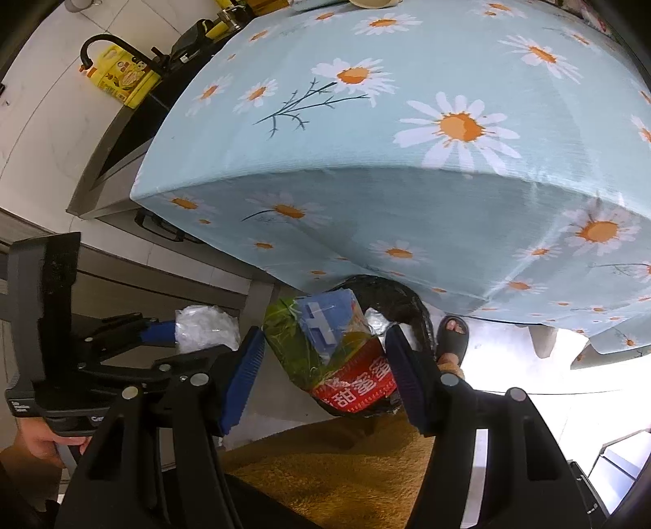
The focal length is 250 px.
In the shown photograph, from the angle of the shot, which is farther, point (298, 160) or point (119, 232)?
point (119, 232)

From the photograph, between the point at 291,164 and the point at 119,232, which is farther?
the point at 119,232

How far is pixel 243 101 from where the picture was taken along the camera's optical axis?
0.153 meters

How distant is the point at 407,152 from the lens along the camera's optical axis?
9.0 centimetres

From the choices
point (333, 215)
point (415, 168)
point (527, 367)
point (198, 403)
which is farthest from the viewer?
point (527, 367)

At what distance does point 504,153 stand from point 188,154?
204 millimetres

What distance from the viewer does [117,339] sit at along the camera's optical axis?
137mm

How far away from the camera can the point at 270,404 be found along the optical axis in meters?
0.991

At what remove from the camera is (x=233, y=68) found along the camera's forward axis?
19.3cm

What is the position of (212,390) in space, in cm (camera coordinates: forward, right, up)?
(7.1, -3.7, -4.0)

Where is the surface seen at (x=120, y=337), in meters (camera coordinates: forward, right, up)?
(0.139, -0.154, -0.051)

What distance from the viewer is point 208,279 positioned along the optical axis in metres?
0.933

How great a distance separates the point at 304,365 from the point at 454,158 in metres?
0.109

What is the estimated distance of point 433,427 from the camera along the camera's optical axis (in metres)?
0.060

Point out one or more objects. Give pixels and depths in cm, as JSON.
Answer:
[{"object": "daisy tablecloth", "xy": [407, 134], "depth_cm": 9.2}, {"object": "green-and-red wrapper", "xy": [330, 346], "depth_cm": 10.9}]

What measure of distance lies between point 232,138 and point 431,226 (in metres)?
0.139

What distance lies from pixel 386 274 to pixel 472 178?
24.6 cm

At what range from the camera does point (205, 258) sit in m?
0.890
